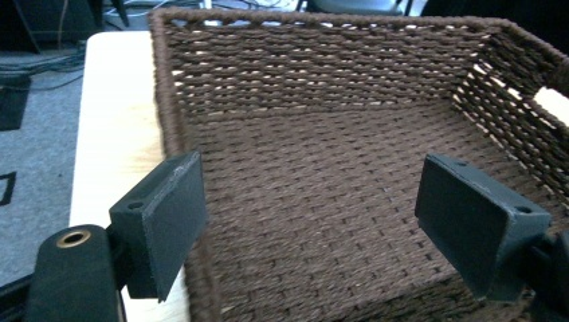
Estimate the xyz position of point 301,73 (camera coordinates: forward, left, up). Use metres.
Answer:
(0.306, -0.017, 0.093)

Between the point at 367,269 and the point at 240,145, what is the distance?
167mm

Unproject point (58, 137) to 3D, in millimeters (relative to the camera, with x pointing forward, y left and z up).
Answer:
(1050, 823, 87)

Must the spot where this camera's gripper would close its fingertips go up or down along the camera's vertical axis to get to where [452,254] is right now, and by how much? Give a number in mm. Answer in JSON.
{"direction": "down", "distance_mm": 20}

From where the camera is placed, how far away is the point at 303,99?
339mm

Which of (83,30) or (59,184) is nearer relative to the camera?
(59,184)

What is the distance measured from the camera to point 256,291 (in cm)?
21.6

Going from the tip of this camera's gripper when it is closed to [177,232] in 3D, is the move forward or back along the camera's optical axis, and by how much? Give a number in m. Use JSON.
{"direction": "back", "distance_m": 0.035}

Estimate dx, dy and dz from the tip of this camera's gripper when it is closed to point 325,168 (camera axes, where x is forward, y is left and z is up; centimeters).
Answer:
(18.9, -3.2, 0.0)

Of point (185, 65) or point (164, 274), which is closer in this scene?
point (164, 274)

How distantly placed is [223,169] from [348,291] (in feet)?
0.50

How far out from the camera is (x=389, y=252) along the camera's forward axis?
0.25 meters

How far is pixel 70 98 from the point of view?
3.889 feet

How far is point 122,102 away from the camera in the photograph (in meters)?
0.33

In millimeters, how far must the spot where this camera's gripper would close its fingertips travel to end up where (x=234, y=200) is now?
158

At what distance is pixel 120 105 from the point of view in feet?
1.07

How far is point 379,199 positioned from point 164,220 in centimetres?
24.9

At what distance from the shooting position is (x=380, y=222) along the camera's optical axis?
0.888 feet

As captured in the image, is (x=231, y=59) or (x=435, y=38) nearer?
(x=231, y=59)

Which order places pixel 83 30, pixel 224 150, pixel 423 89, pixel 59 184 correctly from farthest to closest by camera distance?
pixel 83 30, pixel 59 184, pixel 423 89, pixel 224 150

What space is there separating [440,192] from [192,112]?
0.862 feet

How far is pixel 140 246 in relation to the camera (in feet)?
0.22

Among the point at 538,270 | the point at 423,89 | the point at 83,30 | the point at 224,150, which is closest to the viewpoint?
the point at 538,270

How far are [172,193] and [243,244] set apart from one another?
6.73 inches

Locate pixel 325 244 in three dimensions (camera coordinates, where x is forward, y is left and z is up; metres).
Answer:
(0.248, -0.035, -0.071)

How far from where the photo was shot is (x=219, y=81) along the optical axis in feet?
0.92

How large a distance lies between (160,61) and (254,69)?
0.344ft
